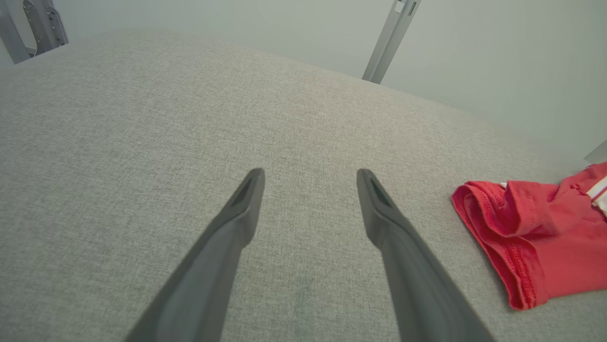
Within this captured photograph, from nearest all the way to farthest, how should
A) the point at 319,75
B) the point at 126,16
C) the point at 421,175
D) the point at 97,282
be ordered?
the point at 97,282 → the point at 421,175 → the point at 319,75 → the point at 126,16

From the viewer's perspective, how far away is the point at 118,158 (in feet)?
0.539

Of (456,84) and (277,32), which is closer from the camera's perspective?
(277,32)

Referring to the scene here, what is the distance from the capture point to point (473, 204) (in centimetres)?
20.3

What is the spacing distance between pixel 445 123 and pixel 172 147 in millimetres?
355

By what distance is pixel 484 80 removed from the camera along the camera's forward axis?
0.753 metres

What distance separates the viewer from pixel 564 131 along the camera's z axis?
0.910 meters

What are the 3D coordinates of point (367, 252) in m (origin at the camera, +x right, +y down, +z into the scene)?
(0.045, 0.061, 0.164)

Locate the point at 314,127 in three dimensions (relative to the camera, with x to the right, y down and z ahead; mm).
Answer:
(12, -41, 247)

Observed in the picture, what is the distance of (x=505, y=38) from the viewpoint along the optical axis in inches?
25.67

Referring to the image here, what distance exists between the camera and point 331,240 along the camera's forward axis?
164 millimetres

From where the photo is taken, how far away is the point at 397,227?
77mm

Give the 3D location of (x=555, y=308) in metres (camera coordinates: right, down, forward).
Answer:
(0.200, 0.113, 0.171)

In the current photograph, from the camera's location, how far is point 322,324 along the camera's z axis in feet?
0.428

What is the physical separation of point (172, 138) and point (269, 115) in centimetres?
9.5

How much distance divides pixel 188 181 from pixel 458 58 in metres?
0.849

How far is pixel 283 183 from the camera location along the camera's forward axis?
0.610 ft

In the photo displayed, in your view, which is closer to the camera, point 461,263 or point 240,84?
point 461,263

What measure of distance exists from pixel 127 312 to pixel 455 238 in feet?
0.756

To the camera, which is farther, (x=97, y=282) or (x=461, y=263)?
(x=461, y=263)

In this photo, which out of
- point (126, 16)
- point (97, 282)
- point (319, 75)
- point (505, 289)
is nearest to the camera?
point (97, 282)

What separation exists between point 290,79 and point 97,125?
22.1 centimetres

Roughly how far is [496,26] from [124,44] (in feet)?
2.892
